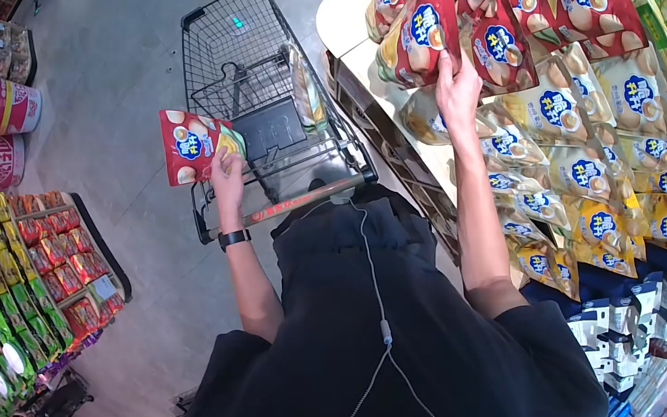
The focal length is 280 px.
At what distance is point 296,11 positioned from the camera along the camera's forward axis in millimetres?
1336

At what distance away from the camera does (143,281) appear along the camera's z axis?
1.696 meters

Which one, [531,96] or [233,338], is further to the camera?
[531,96]

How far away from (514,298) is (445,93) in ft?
1.000

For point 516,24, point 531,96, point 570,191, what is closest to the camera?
point 516,24

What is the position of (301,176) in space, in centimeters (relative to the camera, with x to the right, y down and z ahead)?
(-17.2, -17.0, 149.7)

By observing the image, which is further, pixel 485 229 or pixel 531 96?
pixel 531 96

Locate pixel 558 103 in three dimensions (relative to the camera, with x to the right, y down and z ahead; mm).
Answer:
(471, -208, 413)

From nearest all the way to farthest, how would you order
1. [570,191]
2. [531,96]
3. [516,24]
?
[516,24]
[531,96]
[570,191]

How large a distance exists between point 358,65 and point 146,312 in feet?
7.428

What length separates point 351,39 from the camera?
2.346ft

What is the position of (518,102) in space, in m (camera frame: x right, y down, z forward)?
(0.435, -0.239, 0.517)

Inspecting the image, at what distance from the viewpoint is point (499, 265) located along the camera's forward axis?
37.5cm

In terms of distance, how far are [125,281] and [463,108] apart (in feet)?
7.729

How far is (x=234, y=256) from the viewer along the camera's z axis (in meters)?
0.473

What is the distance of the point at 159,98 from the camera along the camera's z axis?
4.773ft

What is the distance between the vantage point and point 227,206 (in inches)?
19.25

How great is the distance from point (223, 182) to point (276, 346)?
339 mm

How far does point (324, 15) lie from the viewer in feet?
2.275

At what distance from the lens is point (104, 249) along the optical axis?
1.678m

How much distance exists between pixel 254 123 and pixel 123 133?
1.448 m

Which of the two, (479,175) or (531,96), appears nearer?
(479,175)

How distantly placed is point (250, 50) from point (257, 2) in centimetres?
22.4
